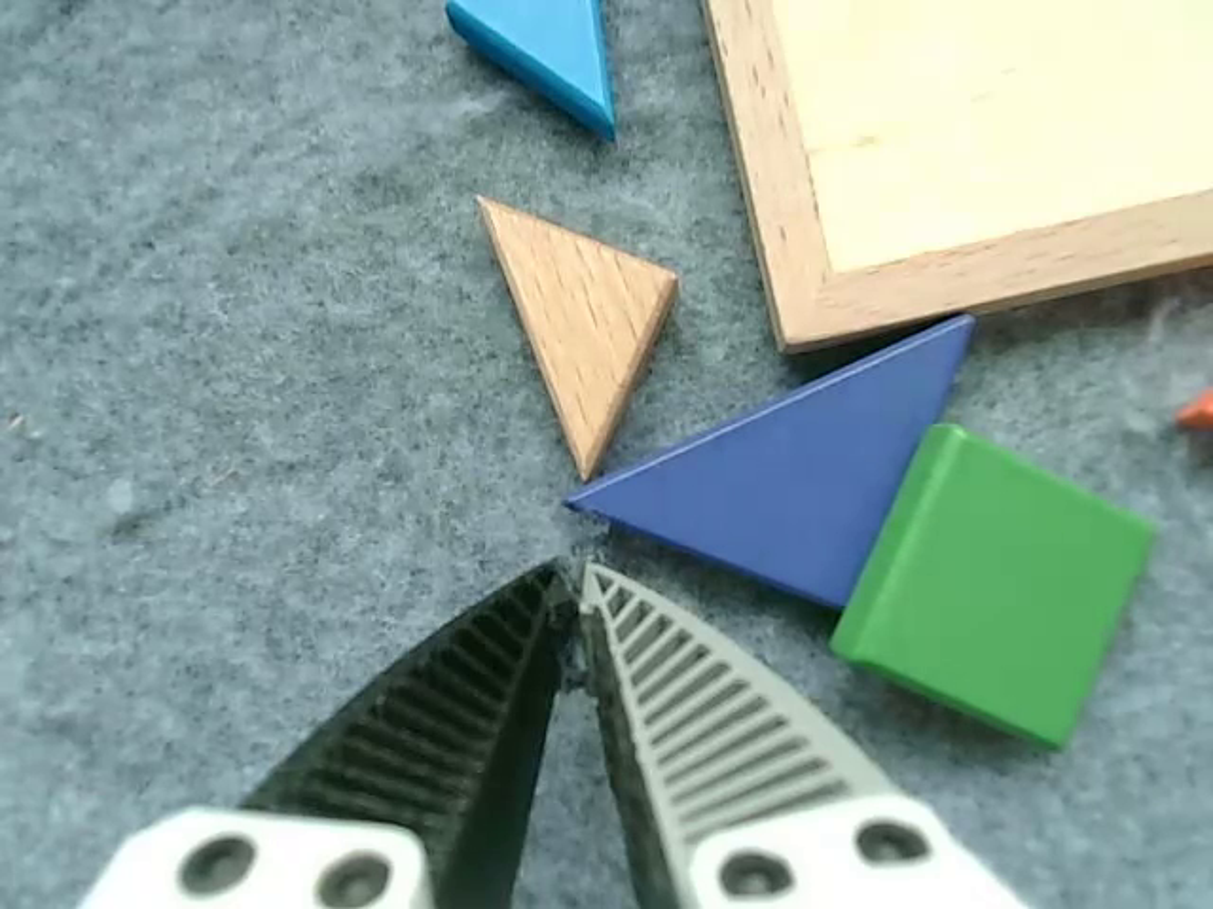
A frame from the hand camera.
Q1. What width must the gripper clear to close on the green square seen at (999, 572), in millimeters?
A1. 35

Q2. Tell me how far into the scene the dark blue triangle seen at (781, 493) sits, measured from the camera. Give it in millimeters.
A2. 126

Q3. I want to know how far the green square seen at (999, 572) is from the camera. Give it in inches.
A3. 4.7

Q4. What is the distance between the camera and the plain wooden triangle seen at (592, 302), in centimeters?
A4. 13.2

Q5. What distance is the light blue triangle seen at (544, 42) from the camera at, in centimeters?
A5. 13.6

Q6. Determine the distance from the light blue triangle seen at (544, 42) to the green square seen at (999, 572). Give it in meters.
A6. 0.105

